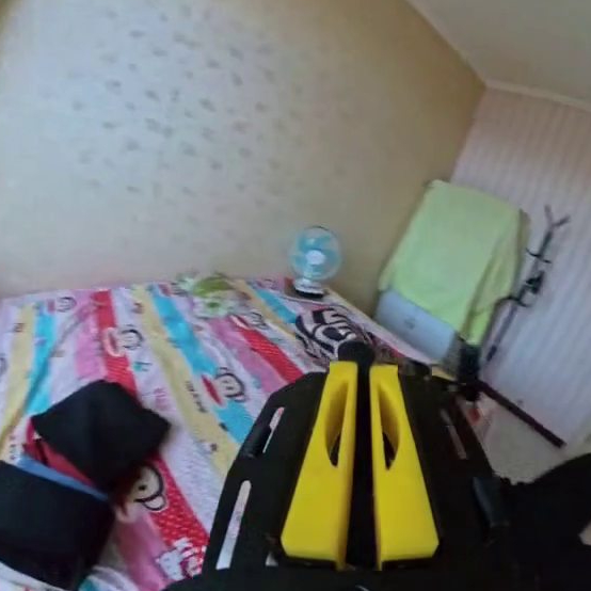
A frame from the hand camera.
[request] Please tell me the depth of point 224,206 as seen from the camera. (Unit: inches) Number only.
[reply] 72
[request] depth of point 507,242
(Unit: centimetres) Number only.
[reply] 198
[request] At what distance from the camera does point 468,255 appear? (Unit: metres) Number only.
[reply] 2.18
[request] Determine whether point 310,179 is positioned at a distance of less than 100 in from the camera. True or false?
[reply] True
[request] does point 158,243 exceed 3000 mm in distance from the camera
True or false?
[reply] False
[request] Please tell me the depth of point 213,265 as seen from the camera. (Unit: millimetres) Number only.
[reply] 1957
